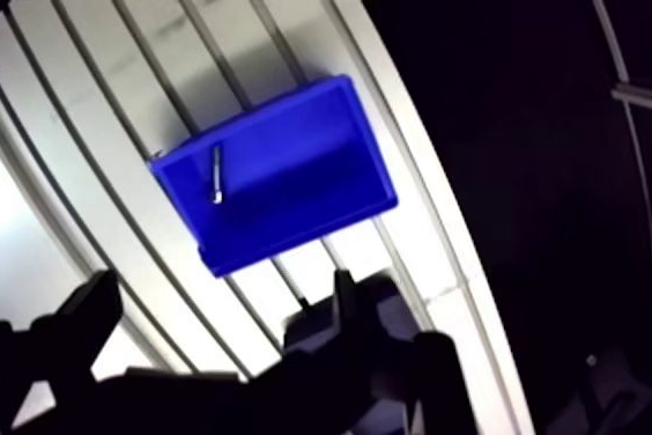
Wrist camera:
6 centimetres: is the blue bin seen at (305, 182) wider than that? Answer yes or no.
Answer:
Yes
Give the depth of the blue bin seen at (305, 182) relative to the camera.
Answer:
Around 37.9 centimetres
